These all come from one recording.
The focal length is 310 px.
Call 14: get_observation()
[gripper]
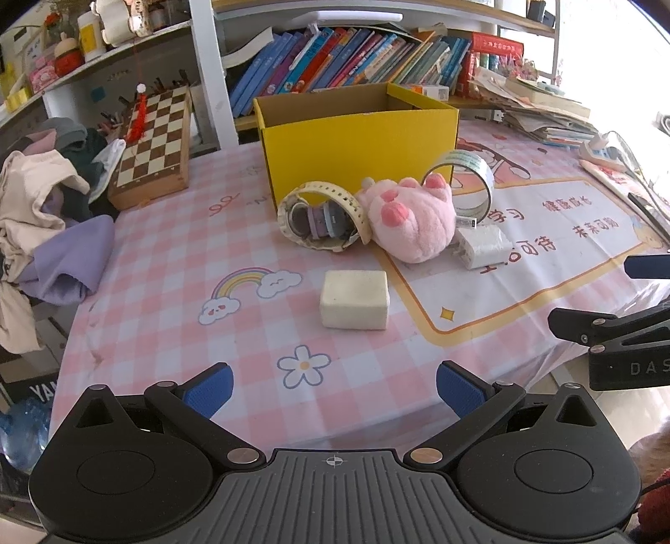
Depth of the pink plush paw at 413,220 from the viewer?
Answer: 0.249 metres
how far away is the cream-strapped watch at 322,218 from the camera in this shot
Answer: 0.292 metres
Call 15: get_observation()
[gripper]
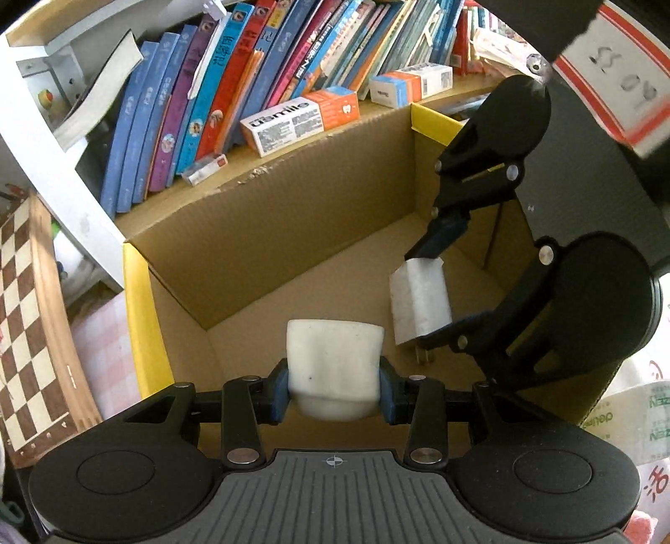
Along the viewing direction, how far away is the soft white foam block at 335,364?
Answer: 0.133 metres
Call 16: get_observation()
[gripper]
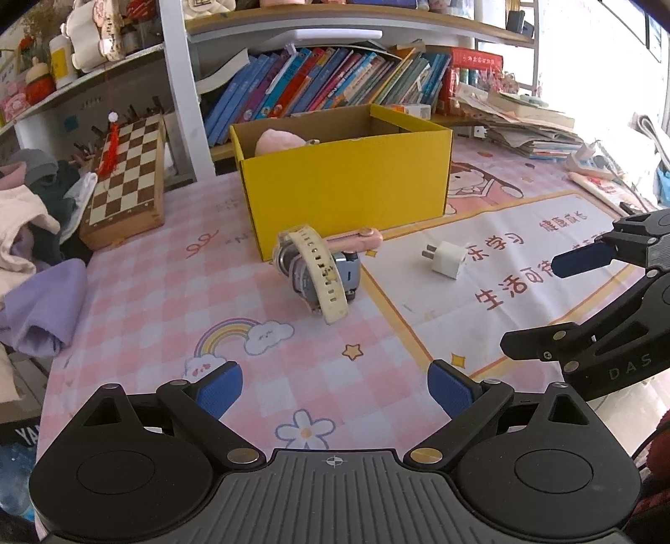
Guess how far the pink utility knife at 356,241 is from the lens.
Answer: 0.329 metres
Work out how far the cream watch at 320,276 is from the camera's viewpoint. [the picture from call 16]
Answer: 0.230 metres
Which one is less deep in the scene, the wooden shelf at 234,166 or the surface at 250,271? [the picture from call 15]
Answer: the surface at 250,271
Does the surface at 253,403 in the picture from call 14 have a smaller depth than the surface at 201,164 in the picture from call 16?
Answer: yes
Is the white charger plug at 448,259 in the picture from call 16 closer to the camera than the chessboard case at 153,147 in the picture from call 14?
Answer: yes
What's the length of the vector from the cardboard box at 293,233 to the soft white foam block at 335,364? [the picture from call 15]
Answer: 0.131 metres
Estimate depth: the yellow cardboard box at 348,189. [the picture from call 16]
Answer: 0.311 metres
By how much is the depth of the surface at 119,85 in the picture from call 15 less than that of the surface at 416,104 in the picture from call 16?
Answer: 0.468 metres
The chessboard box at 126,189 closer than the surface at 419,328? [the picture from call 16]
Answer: no
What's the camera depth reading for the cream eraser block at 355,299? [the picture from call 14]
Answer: 0.236 metres
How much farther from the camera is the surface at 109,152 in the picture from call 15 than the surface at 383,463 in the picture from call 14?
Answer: 0.223 metres
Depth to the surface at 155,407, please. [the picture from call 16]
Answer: 0.078 metres
